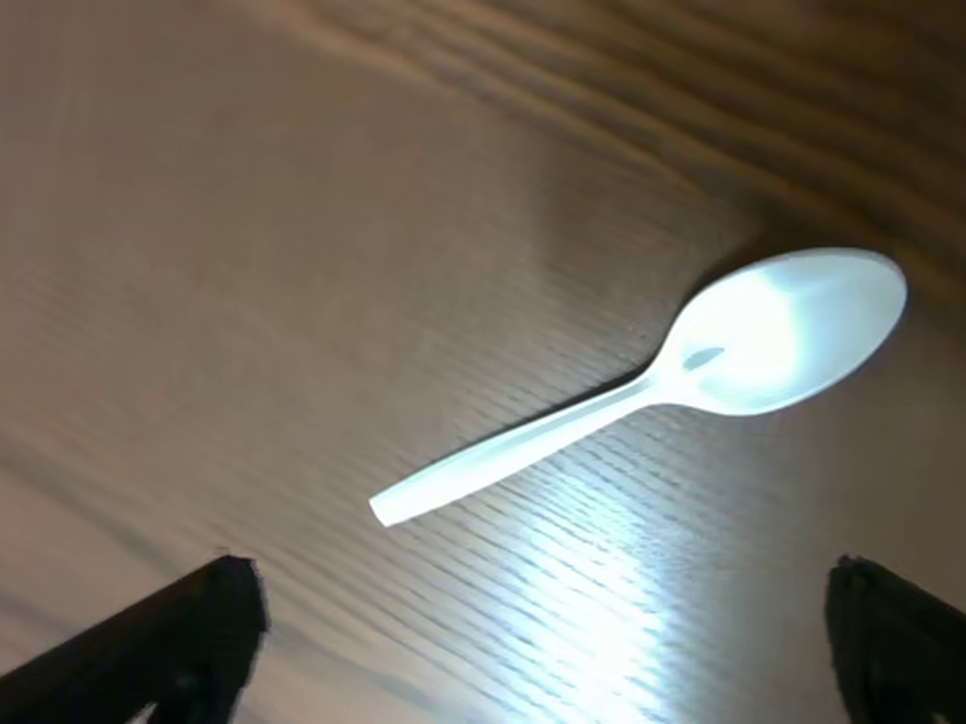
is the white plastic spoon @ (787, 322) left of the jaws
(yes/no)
No.
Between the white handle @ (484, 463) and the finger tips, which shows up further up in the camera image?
The white handle @ (484, 463).
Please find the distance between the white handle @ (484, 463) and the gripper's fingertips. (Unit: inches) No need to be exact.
4 inches.
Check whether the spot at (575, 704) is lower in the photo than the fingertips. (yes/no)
Yes.
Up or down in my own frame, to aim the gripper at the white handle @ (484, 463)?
Down.
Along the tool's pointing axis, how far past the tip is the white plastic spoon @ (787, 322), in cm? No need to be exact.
9 centimetres.
